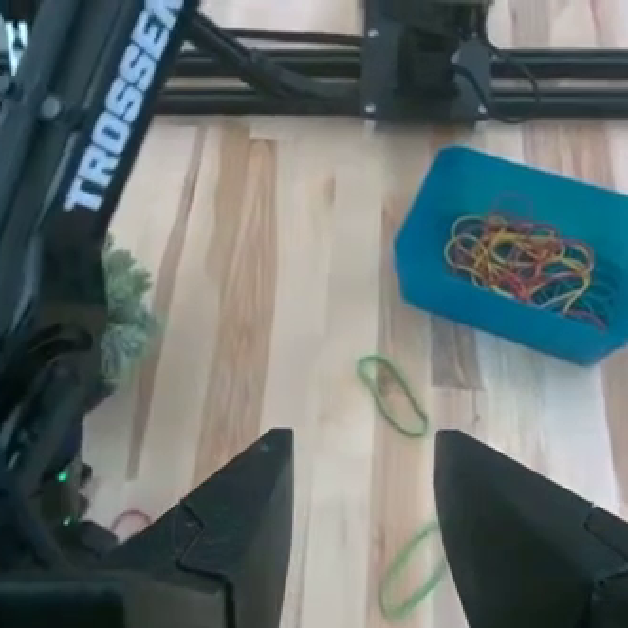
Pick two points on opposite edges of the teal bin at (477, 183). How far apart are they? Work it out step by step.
Real size ≈ 13.4 cm
Opposite edges: (504, 336), (551, 176)
Apparent size = √((551 - 504)² + (336 - 176)²) = 167 px
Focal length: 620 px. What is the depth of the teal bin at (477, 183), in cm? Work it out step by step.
Distance from the camera = focal length · real size / apparent size = 620 · 13.4 / 167 = 49.7 cm
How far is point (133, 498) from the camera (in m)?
0.458
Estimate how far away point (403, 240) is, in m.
0.480
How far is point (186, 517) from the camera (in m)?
0.071
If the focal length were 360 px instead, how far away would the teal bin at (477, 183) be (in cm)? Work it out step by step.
Distance from the camera = focal length · real size / apparent size = 360 · 13.4 / 167 = 28.9 cm
